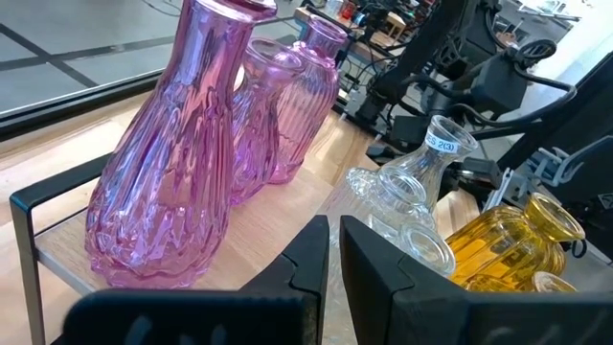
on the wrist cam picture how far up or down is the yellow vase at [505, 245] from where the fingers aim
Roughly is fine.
5 centimetres down
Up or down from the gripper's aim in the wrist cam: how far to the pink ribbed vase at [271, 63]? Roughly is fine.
5 centimetres up
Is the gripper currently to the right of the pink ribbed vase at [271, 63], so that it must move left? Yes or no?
Yes
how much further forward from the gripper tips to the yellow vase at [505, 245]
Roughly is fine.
7 centimetres
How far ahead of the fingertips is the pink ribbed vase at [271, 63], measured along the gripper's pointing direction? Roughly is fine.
9 centimetres
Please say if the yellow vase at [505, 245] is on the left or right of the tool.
Right
